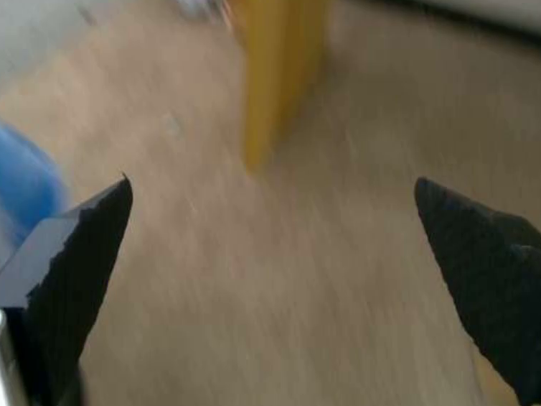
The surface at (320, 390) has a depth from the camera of 461 millimeters.
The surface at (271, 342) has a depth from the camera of 489 millimeters.
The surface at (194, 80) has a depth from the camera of 832 millimeters.
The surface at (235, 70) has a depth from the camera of 871 millimeters.
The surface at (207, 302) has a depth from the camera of 511 millimeters.
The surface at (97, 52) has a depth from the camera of 868 millimeters.
